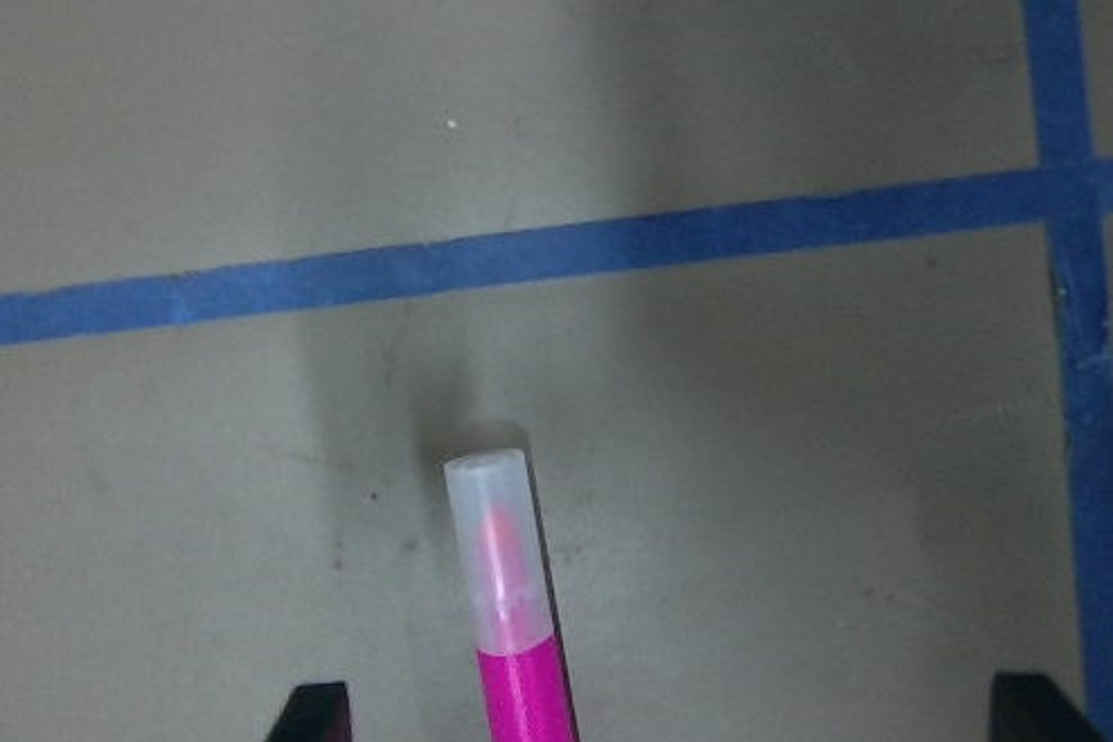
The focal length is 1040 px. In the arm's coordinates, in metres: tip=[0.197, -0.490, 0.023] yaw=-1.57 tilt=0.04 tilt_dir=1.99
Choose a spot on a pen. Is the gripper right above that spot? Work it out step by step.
Pen: pixel (526, 682)
Going straight down, the gripper lands at: (656, 615)
Offset right in the image ≈ -0.024 m
Offset up in the image ≈ -0.012 m
Image right, in the arm's axes = (cos(yaw), sin(yaw)) = (cos(-1.57), sin(-1.57)) = (0.001, -1.000)
Image up, in the arm's axes = (-sin(yaw), cos(yaw)) = (1.000, 0.001)
Move = offset right × image right + offset up × image up = -0.024 × (0.001, -1.000) + (-0.012) × (1.000, 0.001) = (-0.012, 0.024) m
Target = tip + move = (0.197, -0.490) + (-0.012, 0.024) = (0.185, -0.466) m
Distance to move = √((-0.012)² + 0.024²) = 0.027 m
Lined up (within 0.02 m)? 0.027 ≥ 0.02, so no
